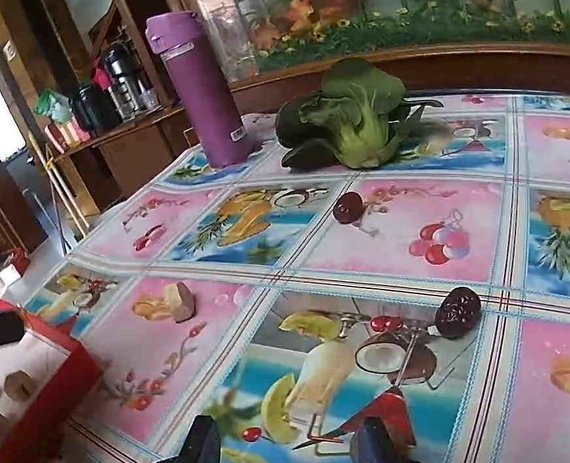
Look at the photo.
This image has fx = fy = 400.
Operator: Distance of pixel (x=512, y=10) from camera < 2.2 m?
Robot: yes
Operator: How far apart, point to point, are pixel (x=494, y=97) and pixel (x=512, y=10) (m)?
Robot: 0.806
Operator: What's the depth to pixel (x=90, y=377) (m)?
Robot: 0.233
